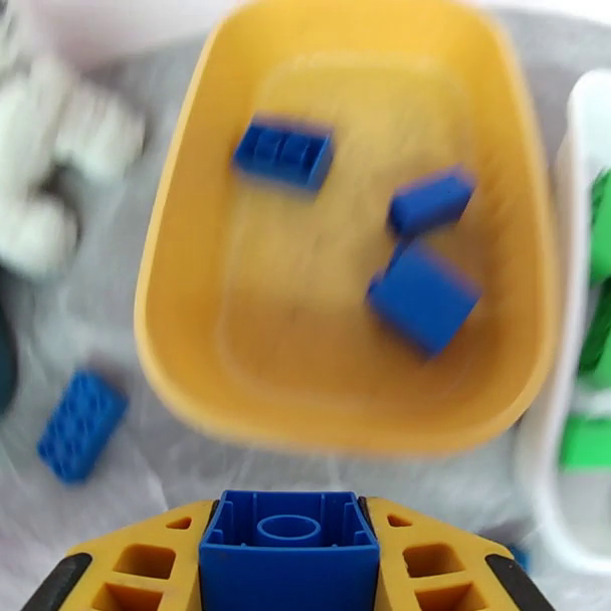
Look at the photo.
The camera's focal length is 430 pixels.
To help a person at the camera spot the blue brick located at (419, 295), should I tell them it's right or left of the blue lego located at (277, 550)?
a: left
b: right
b
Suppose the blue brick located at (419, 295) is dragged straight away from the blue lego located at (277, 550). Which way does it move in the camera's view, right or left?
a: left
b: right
b
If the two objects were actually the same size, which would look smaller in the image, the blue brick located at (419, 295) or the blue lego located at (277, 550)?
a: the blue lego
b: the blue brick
b
